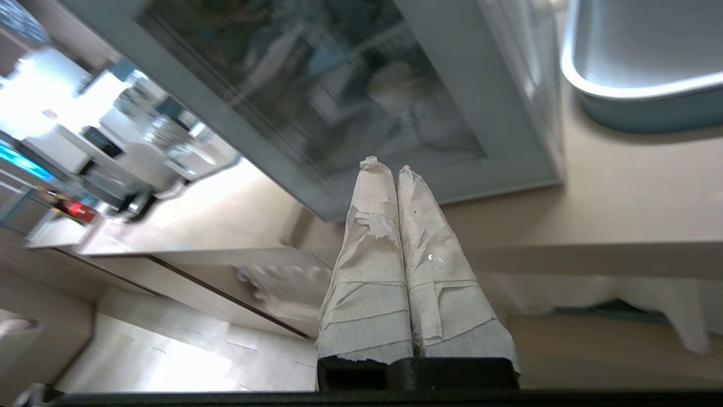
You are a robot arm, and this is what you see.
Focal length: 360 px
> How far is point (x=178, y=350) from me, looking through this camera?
~2521 mm.
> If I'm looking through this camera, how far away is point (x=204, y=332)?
~2424 mm.
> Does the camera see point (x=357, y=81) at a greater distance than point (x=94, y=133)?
No.
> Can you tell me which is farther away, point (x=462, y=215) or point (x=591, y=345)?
Point (x=591, y=345).
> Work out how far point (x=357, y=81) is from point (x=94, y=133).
~1200 mm.
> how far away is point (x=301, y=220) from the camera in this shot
~703 mm.
